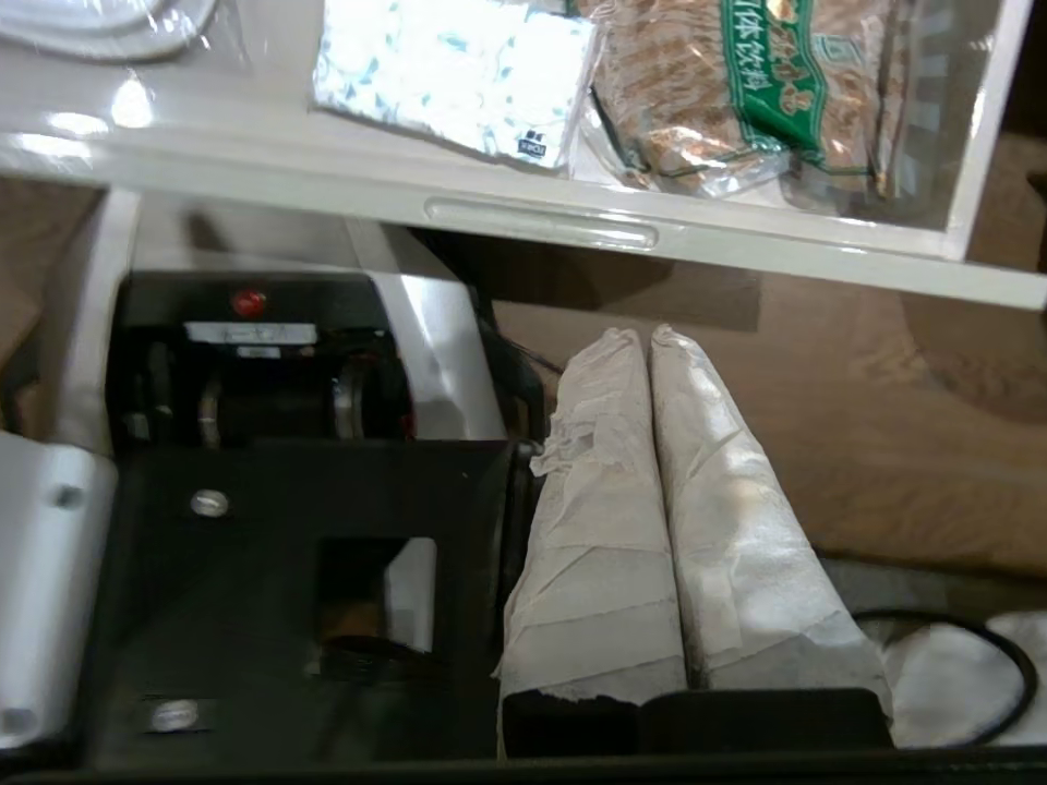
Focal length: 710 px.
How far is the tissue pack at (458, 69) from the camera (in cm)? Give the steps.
Real size ~ 18.7 cm
Opposite edges: (321, 40), (582, 96)
Size in the image = sqrt((582 - 321)**2 + (96 - 40)**2) = 267 px
Distance from the camera = focal length * real size / size in the image = 710 * 18.7 / 267 = 49.7 cm
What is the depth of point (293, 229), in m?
0.69
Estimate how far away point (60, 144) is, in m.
0.35
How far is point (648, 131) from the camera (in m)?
0.50
